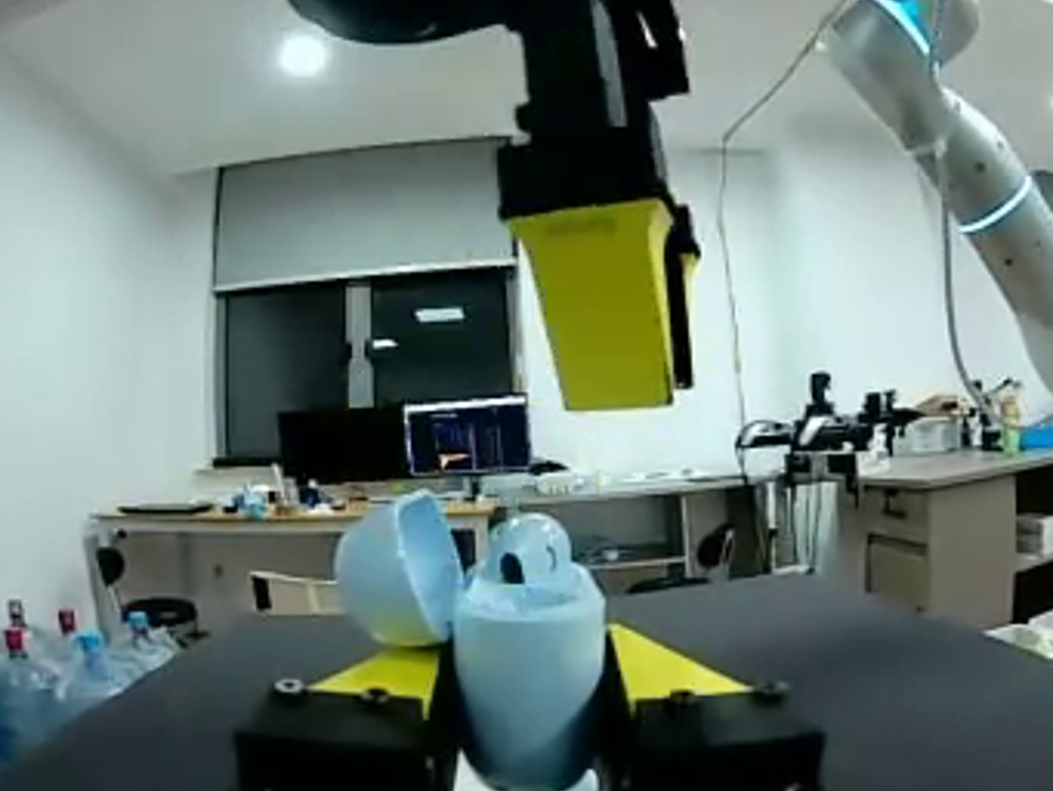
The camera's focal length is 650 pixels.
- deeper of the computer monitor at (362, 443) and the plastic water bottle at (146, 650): computer monitor
